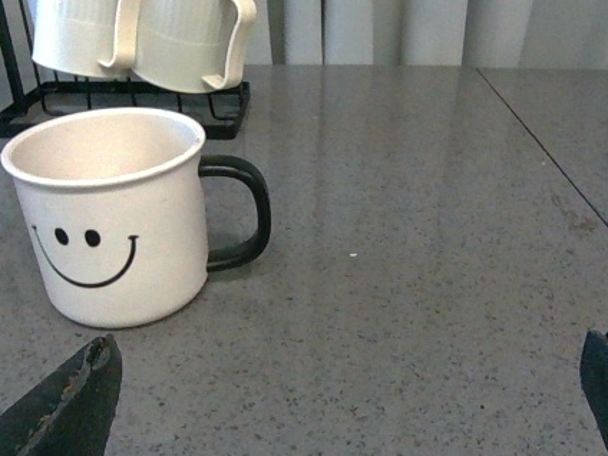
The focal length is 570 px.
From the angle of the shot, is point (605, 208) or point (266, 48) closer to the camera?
point (605, 208)

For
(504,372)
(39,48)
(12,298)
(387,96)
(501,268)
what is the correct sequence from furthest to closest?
(387,96), (39,48), (501,268), (12,298), (504,372)

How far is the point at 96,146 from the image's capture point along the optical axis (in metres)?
0.32

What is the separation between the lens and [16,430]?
0.07m

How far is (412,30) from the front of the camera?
0.71 m

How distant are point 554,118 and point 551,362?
356 millimetres

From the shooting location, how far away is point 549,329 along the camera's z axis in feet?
0.96

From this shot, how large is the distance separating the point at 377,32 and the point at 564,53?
0.787 ft

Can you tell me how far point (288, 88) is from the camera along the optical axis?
64.0 centimetres

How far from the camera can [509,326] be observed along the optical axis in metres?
0.29

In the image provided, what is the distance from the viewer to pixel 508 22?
69.8cm

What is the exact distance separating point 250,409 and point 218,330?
54 millimetres

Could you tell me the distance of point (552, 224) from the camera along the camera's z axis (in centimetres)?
38.1

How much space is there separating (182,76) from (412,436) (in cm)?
33.1

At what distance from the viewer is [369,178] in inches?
17.19

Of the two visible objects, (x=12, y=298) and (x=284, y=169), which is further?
(x=284, y=169)

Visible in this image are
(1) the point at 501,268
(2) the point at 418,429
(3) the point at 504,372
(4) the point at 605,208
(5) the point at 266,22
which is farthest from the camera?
(5) the point at 266,22

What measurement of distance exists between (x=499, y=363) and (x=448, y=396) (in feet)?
0.12

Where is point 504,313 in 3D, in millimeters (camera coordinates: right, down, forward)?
(104, 44, 301)

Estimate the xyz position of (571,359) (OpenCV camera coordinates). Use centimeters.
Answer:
(12.6, 6.2, 27.2)

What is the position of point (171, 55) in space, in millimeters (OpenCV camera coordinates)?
(-103, -135, 439)

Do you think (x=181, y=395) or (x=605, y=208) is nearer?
(x=181, y=395)

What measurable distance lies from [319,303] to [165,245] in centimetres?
8.8
